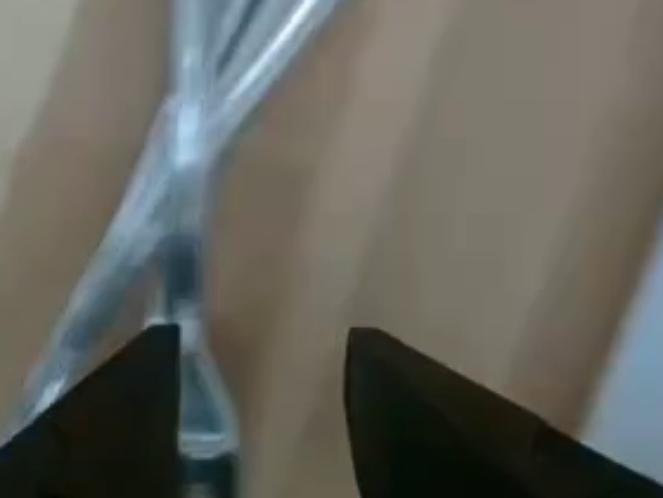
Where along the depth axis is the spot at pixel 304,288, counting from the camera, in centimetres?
~13.4 centimetres
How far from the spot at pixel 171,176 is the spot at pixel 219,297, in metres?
~0.022 metres
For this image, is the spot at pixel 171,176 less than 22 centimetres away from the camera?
yep
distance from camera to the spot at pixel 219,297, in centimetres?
~12.9 centimetres
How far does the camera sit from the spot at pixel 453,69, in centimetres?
~14.2 centimetres
